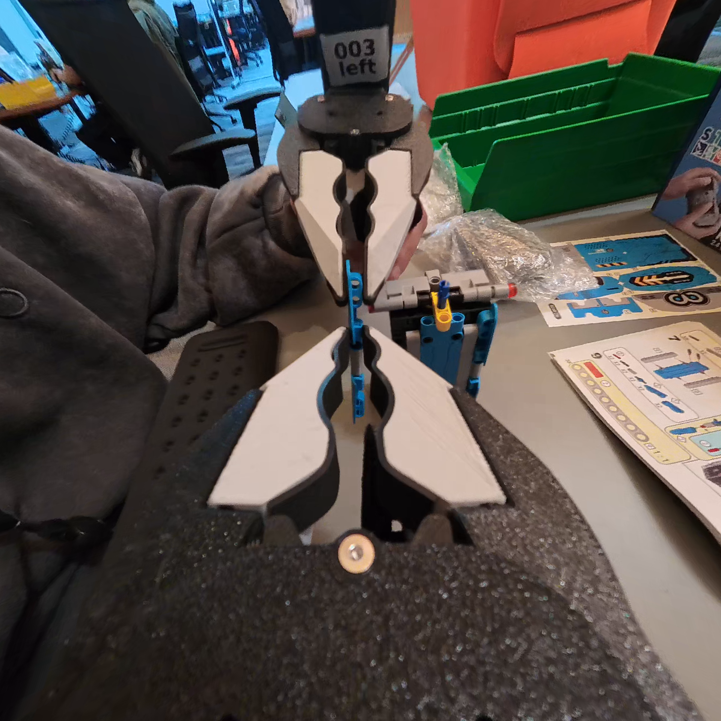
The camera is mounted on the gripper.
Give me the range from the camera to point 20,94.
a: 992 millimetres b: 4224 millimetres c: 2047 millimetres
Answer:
c
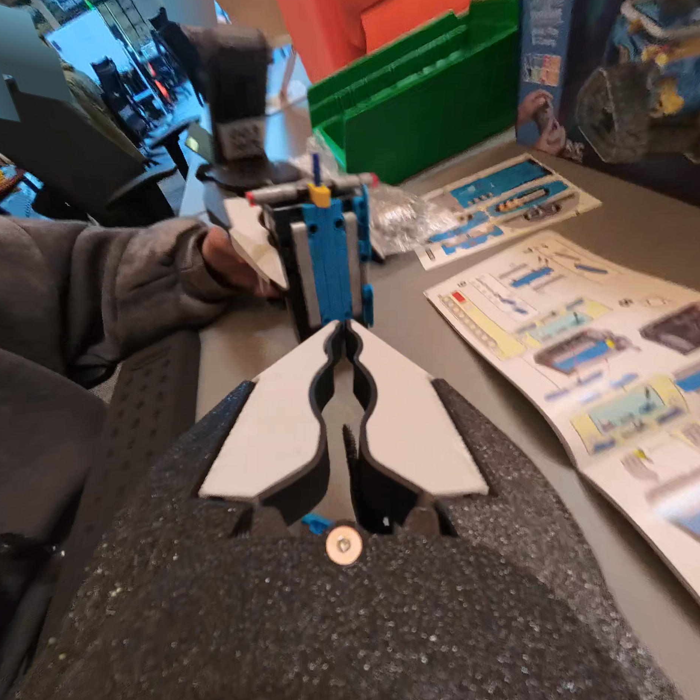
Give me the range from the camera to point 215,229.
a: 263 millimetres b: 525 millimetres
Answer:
a
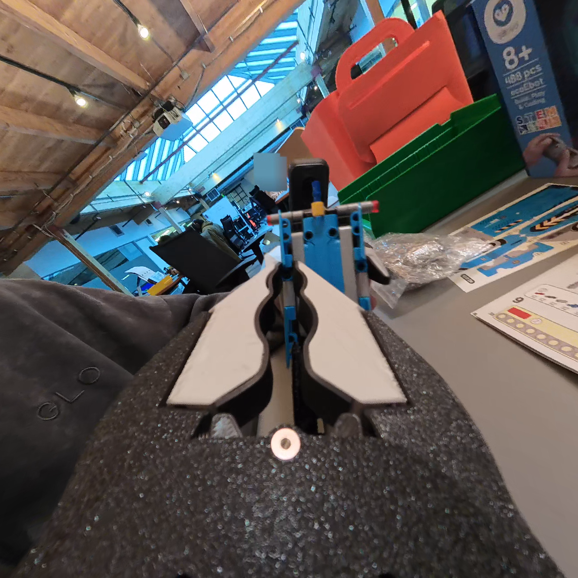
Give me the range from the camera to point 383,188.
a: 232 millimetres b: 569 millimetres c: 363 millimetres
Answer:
c
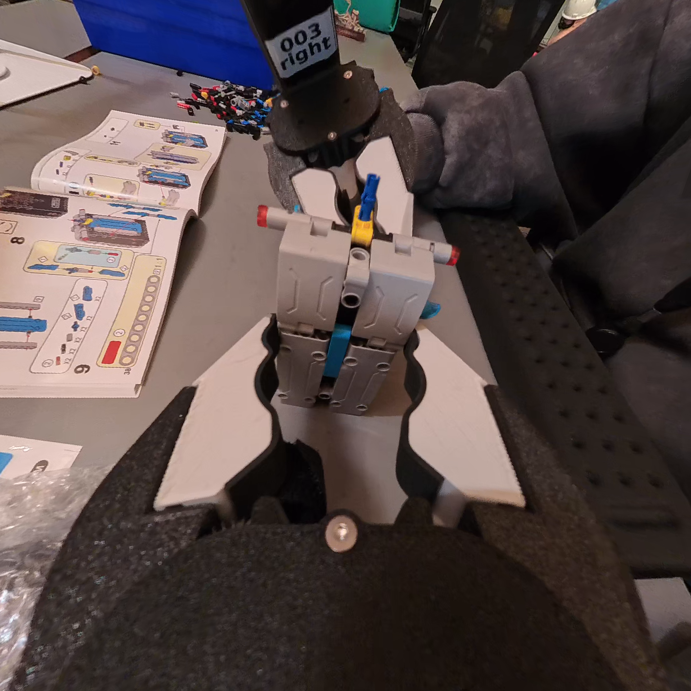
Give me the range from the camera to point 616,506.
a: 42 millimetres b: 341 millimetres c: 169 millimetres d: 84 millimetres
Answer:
c
